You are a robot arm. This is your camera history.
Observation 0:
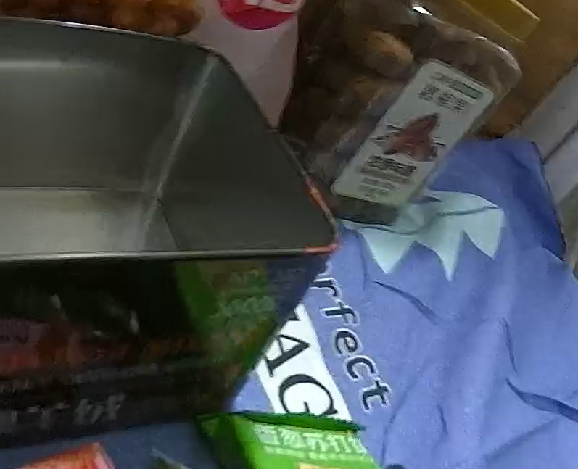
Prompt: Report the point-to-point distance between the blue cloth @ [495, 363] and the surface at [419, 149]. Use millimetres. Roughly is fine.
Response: Approx. 128mm

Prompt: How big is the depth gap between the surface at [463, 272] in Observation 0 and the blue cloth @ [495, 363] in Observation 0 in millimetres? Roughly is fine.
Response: Approx. 68mm

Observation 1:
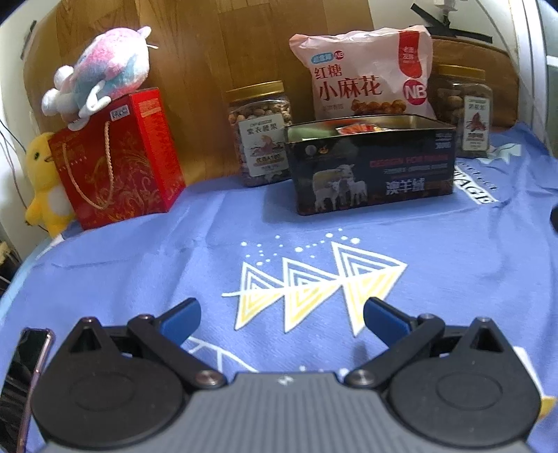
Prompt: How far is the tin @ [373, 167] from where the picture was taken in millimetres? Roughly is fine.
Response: Approx. 256mm

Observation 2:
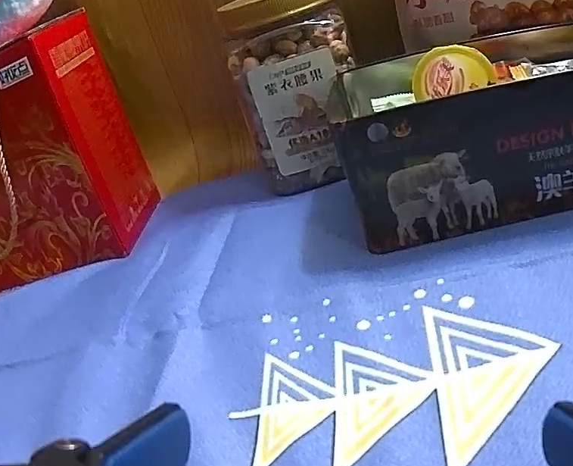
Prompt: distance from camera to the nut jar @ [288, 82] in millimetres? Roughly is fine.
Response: Approx. 401mm

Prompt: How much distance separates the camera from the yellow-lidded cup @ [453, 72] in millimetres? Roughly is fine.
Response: Approx. 293mm

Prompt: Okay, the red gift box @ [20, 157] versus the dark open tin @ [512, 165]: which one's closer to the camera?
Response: The dark open tin

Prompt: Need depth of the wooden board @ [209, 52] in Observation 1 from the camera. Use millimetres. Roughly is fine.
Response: Approx. 346mm

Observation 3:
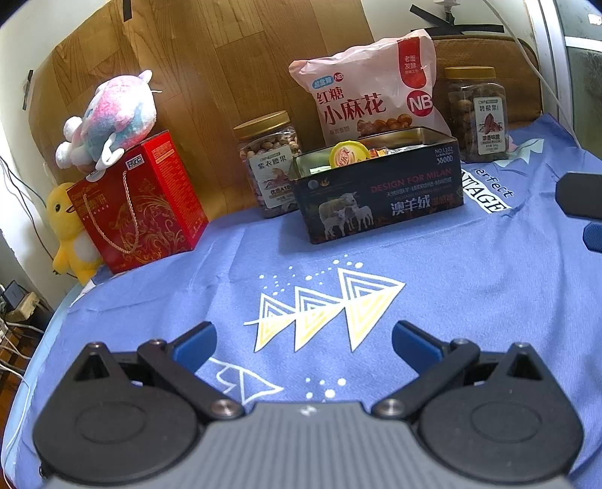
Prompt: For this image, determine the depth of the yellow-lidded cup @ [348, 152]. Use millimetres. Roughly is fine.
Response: Approx. 299mm

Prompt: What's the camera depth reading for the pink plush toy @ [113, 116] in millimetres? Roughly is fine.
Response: Approx. 293mm

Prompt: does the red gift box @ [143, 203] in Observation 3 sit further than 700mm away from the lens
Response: No

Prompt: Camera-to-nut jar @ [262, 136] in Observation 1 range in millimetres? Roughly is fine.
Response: Approx. 350mm

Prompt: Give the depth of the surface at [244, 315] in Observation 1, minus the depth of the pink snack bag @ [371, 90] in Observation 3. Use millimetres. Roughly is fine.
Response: -171mm

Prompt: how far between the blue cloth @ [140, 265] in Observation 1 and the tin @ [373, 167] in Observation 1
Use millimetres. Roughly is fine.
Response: Approx. 273mm

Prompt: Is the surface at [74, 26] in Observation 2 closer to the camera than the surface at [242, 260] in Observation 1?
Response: No

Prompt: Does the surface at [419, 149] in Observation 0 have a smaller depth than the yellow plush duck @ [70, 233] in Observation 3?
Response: Yes

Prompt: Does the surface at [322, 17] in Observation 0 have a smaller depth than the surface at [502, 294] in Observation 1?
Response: No

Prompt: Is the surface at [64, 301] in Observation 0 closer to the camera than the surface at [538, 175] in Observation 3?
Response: Yes

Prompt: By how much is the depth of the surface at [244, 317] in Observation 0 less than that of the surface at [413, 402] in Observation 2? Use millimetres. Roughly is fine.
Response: 74mm

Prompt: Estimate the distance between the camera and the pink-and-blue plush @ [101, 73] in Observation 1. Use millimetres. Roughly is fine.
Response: Approx. 229mm

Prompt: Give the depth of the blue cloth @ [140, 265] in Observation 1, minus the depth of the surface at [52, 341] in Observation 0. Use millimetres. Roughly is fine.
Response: 135mm

